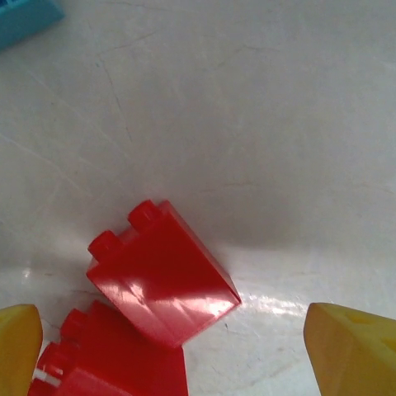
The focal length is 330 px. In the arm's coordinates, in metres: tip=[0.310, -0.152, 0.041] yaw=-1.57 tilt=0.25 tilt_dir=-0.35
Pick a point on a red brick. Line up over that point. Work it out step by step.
Red brick: at (162, 281)
Where the gripper would land: (170, 311)
Gap right in the picture: about -0.002 m
Gap up in the picture: about 0.010 m
Picture right, in the arm's axes = (cos(yaw), sin(yaw)) = (cos(-1.57), sin(-1.57)) = (0.001, -1.000)
Picture up, in the arm's axes = (-sin(yaw), cos(yaw)) = (1.000, 0.001)
Move = gap right * picture right + gap up * picture up = -0.002 * (0.001, -1.000) + 0.010 * (1.000, 0.001) = (0.010, 0.002) m
New position = tip + move = (0.310, -0.152) + (0.010, 0.002) = (0.320, -0.150) m
Distance to move = sqrt(0.010^2 + 0.002^2) = 0.010 m
Lined up already (within 0.02 m)? 0.010 < 0.02, so yes
